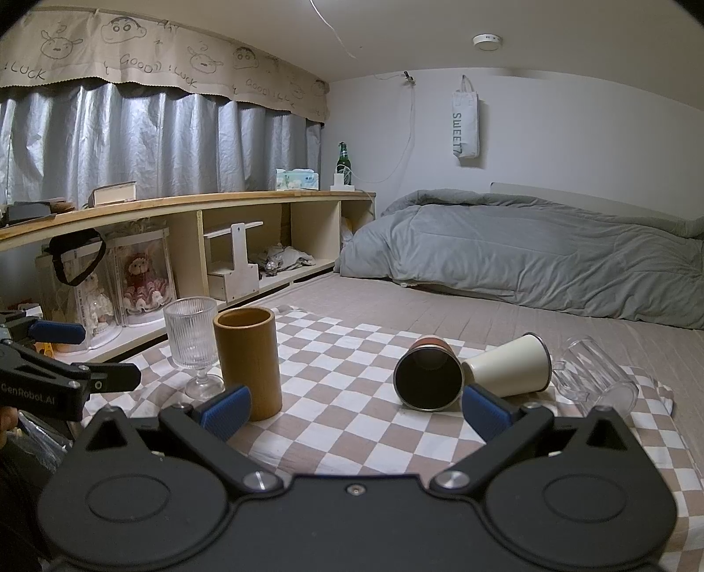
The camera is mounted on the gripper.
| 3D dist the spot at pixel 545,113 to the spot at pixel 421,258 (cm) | 93.5 |
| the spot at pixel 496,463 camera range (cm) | 6.0 |
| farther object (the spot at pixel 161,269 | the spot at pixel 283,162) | spot at pixel 283,162 |
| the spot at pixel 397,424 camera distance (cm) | 36.1 |
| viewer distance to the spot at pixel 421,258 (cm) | 113.1 |
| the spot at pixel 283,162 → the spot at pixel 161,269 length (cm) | 90.7 |
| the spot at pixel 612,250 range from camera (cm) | 95.3 |
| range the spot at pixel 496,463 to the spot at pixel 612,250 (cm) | 130.5 |
